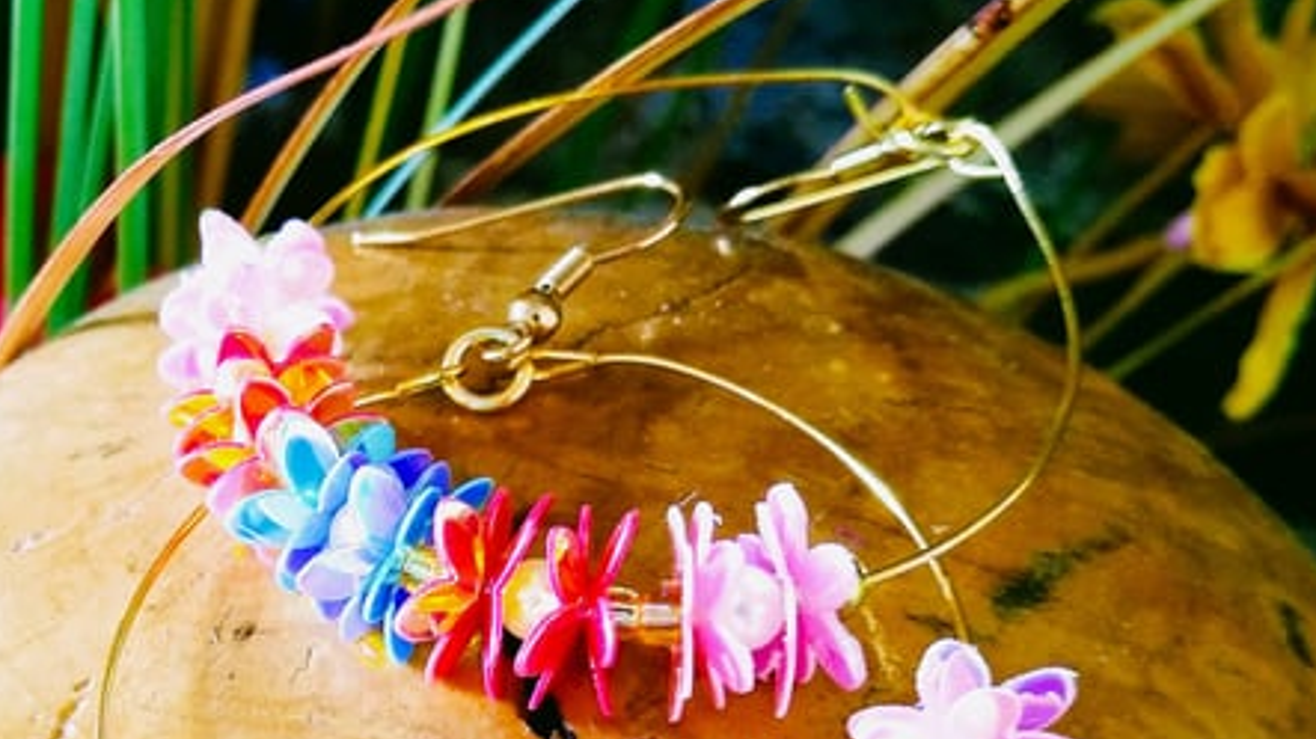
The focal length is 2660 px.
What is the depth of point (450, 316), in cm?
15.9
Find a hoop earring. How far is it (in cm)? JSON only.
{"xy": [548, 621], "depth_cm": 13.9}
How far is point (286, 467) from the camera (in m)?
0.145
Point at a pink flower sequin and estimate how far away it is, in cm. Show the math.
Position in the image: (806, 598)
Opposite edges: (782, 485), (839, 687)
Size in pixels = √((839 - 782)² + (687 - 485)²) = 210 px
Physical size ≈ 1.1 cm
Depth = focal length × physical size / size in pixels = 2660 × 1.1 / 210 = 13.9 cm
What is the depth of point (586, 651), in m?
0.143
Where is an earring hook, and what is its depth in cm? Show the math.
Position in the image: (539, 304)
Opposite edges: (387, 396), (666, 176)
Size in pixels = √((666 - 387)² + (396 - 176)²) = 355 px
Physical size ≈ 2.1 cm
Depth = focal length × physical size / size in pixels = 2660 × 2.1 / 355 = 15.7 cm
